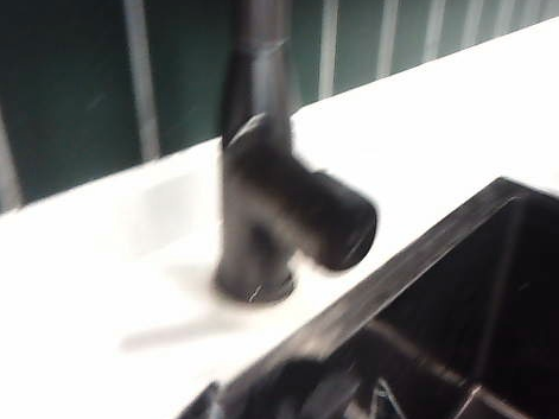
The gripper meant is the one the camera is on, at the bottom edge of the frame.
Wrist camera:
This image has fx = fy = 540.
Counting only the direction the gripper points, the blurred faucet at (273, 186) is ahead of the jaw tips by 0.160 m.
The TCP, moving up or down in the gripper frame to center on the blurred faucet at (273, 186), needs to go 0.045 m down.
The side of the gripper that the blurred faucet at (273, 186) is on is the left.
